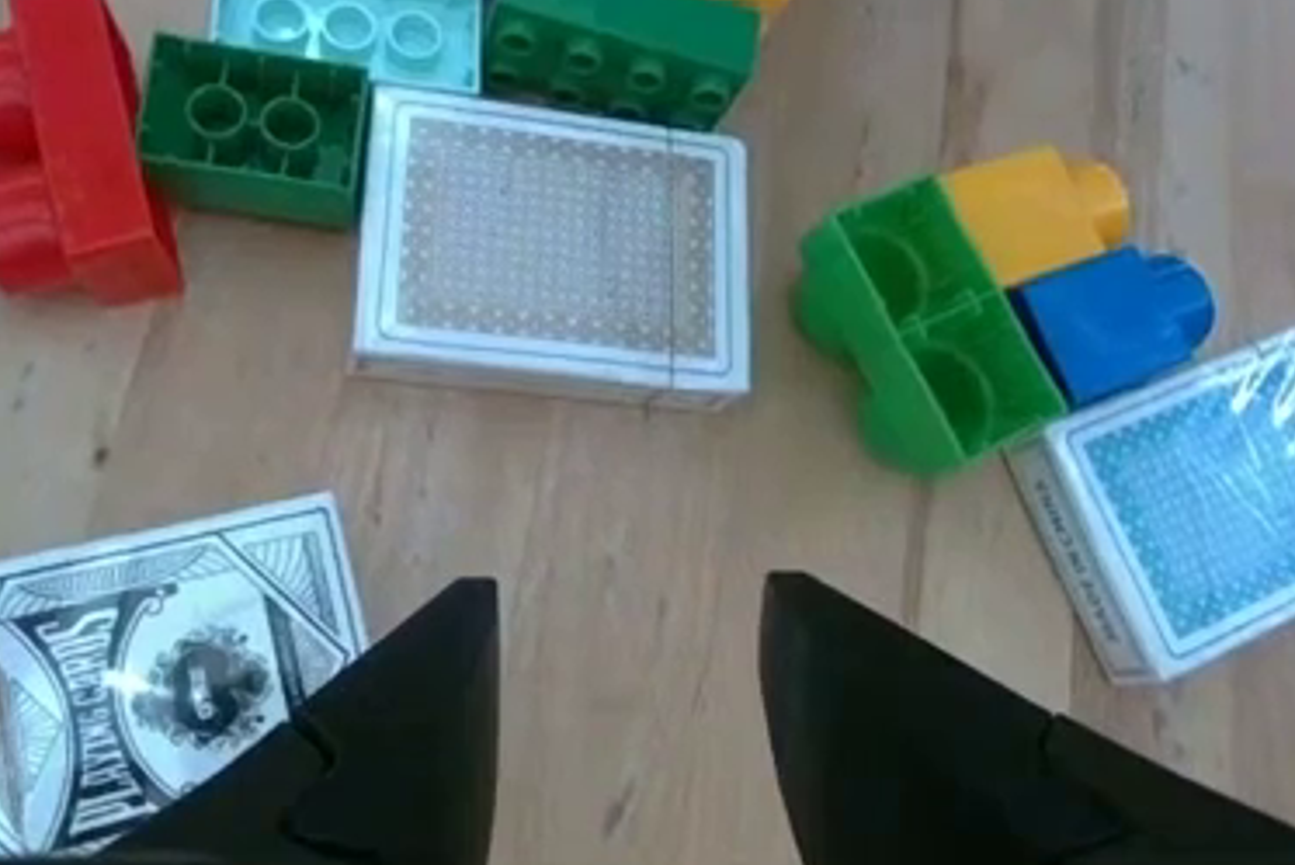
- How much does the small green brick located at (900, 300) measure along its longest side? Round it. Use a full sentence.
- The estimate for the length of the small green brick located at (900, 300) is 0.06 m.
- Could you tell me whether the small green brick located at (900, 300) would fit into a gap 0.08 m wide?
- Yes
